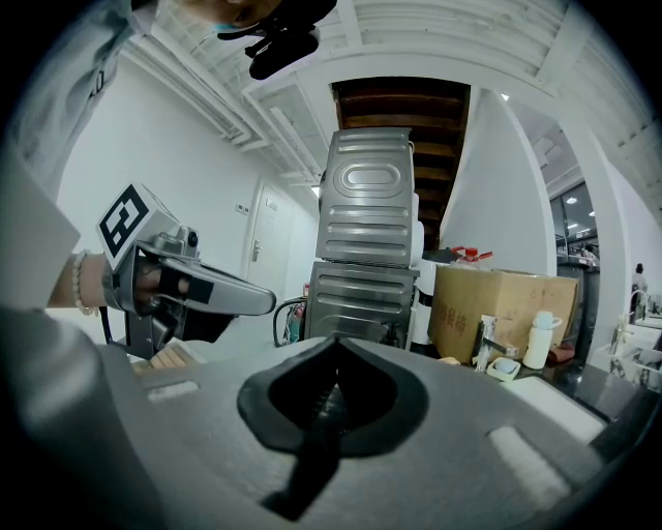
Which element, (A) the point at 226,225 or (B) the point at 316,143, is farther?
(B) the point at 316,143

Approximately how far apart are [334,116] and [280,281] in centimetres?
272.6

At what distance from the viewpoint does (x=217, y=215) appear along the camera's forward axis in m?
1.582

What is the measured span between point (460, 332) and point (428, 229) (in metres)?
2.114

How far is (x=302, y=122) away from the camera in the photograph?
1.543 m

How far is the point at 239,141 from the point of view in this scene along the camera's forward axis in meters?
1.490

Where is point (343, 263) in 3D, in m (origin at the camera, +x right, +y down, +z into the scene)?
(0.050, 0.013, 0.781)

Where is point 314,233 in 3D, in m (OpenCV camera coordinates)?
(-0.509, -0.735, 4.120)

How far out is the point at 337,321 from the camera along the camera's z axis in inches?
29.72

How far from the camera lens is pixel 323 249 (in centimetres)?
79.6

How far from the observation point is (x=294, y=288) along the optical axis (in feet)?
11.171

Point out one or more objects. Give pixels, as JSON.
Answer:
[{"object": "cardboard box", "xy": [502, 305]}]

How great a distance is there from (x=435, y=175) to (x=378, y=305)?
5.621ft

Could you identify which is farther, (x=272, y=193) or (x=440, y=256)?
(x=272, y=193)

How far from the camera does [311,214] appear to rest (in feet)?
12.613

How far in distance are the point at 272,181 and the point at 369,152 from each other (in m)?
2.178

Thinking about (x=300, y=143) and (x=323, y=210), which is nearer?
(x=323, y=210)

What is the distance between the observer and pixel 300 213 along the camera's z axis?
3353mm
